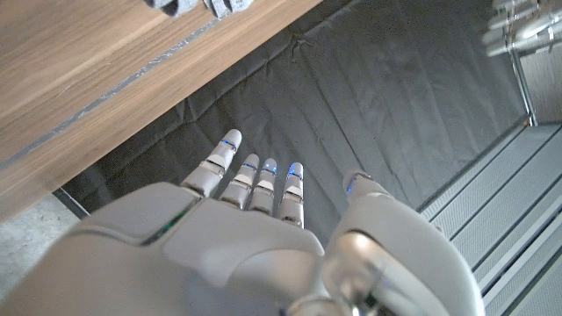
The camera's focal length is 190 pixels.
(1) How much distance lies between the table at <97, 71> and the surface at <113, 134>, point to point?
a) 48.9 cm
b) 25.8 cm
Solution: b) 25.8 cm
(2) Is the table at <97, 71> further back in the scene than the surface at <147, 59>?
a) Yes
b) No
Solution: b) No
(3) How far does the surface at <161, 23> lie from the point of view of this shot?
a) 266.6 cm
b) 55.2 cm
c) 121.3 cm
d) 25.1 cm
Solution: d) 25.1 cm
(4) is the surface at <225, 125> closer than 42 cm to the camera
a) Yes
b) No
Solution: b) No
